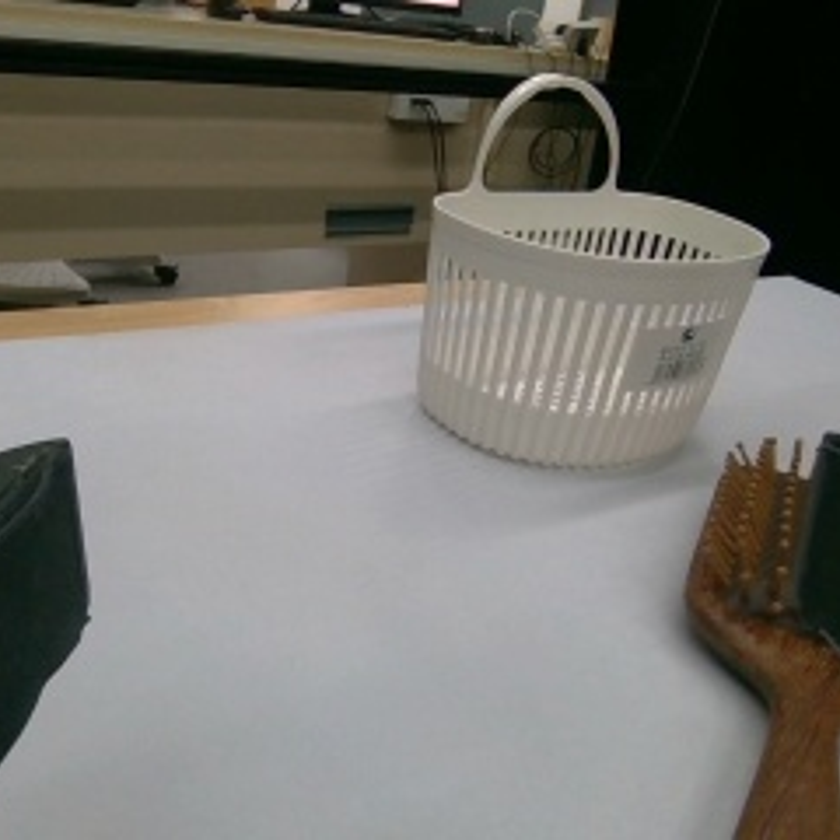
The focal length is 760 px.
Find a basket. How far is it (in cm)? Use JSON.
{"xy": [582, 330], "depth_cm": 30.9}
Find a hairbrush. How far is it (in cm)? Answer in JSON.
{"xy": [754, 579], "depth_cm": 25.3}
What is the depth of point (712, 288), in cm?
30.9
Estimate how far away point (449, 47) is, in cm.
146.1
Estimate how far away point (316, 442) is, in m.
0.347
